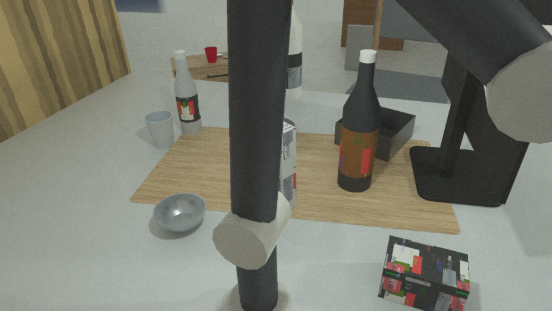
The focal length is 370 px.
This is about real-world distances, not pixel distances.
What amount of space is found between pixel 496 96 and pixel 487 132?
41.8 centimetres

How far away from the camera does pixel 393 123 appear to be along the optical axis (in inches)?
40.51

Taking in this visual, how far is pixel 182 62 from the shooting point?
0.95 metres

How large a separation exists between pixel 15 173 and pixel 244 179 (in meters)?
0.80

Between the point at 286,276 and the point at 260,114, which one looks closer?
the point at 260,114

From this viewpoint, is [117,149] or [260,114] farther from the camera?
[117,149]

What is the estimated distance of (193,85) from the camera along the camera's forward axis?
990mm

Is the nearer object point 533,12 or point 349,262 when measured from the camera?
point 533,12

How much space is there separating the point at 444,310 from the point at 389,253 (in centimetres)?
11.0

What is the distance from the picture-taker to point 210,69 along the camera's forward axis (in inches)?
81.09

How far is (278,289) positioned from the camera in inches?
22.04

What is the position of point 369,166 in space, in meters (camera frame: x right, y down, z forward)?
(0.200, 0.023, 0.782)

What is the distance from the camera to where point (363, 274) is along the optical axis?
0.62 m

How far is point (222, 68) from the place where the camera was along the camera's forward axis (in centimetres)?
207.8

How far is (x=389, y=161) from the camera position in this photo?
913 mm

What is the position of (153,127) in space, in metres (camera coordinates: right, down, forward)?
(-0.317, -0.072, 0.945)

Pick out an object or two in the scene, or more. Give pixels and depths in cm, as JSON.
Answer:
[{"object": "bottle", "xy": [360, 129], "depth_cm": 72.7}, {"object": "cup", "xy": [161, 128], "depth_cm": 94.9}, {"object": "bowl", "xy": [180, 211], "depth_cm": 76.1}, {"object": "box", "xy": [424, 276], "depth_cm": 53.5}]

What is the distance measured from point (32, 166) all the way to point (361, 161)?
0.81 m
